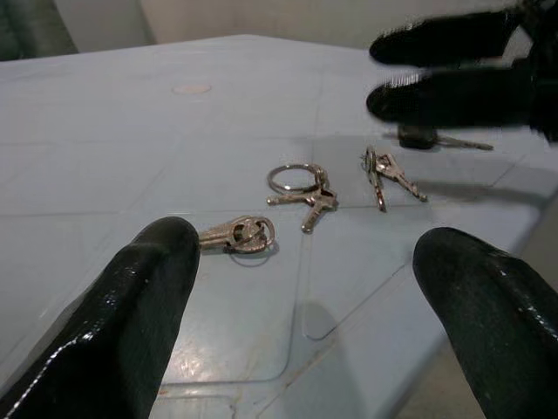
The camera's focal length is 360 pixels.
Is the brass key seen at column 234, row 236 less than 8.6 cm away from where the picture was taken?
No
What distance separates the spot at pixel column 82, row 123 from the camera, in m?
0.355 m.
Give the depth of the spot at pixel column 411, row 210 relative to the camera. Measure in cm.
Somewhere near 22.5 cm.
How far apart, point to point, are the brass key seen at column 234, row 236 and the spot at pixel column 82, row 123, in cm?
It's about 25.5 cm.
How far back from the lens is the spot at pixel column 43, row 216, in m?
Looks like 0.221 m.
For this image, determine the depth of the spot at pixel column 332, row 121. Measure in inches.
Close to 13.6 in.
